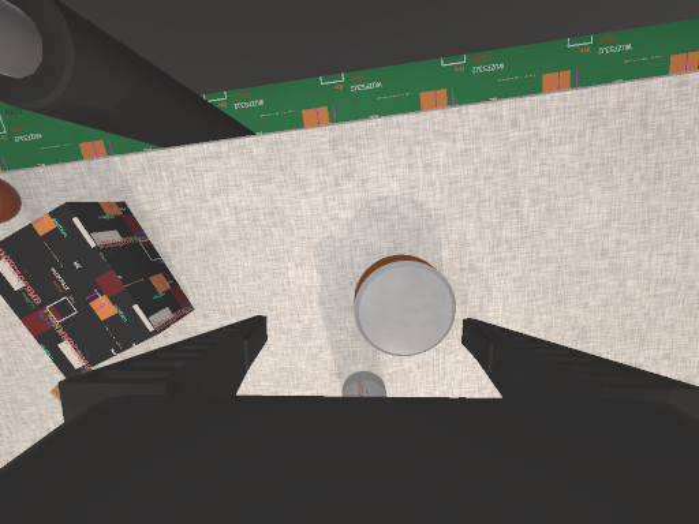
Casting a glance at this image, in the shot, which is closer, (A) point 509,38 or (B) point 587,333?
(B) point 587,333

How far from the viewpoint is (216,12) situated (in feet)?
1.679

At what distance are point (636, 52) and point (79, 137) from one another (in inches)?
64.22

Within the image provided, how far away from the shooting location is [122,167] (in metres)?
0.249

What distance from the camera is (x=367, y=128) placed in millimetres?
238

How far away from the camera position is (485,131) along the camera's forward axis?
0.777ft

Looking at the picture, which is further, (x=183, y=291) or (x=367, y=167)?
(x=183, y=291)

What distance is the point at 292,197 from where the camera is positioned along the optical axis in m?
0.251

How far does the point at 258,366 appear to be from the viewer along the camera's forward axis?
28.7cm

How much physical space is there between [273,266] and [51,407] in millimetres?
290

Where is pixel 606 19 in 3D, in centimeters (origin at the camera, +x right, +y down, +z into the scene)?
(64.4, -60.7, 71.4)

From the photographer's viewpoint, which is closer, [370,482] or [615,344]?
[370,482]

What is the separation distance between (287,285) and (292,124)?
28.74 inches

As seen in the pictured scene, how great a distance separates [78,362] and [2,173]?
0.184 m

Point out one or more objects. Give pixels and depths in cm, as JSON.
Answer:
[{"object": "can", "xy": [403, 306], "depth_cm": 23.4}, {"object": "box", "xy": [88, 284], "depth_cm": 21.5}]

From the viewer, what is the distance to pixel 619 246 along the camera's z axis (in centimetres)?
25.4

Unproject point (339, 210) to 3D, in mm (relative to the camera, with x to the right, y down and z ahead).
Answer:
(-9, -45, 253)

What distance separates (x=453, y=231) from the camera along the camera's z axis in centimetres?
25.5
